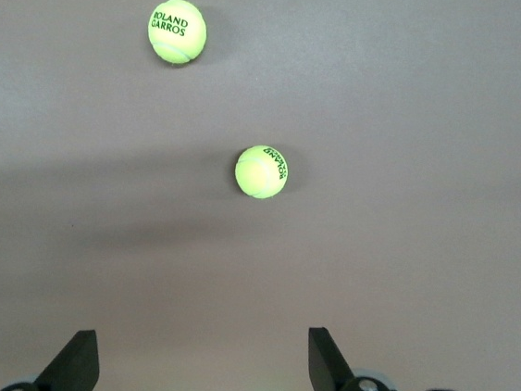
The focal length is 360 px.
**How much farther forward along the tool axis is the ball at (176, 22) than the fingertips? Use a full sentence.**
Measured along the approach axis, the fingertips are short of the ball at (176, 22) by 25.6 centimeters.

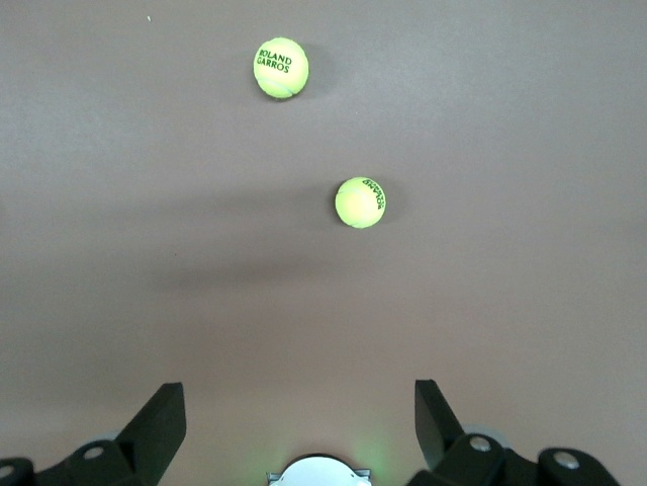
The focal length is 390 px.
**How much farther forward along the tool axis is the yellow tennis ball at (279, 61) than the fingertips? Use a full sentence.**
Measured along the approach axis, the fingertips are short of the yellow tennis ball at (279, 61) by 32.1 centimeters.

